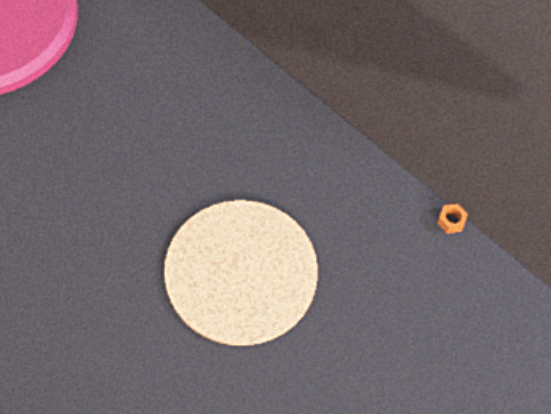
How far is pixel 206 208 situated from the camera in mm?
621

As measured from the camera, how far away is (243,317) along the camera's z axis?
1.937 feet

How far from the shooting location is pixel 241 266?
60.5 cm

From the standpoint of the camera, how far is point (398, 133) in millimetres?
1244

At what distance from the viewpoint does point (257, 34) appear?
1.34 meters

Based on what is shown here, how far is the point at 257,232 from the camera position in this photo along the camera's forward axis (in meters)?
0.61

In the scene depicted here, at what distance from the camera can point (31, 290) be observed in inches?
23.48

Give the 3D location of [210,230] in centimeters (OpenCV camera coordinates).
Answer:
(-4.2, 1.5, 61.4)

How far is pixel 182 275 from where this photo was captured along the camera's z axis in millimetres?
600

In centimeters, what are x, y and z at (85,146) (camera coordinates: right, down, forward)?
(-12.8, -4.1, 64.2)
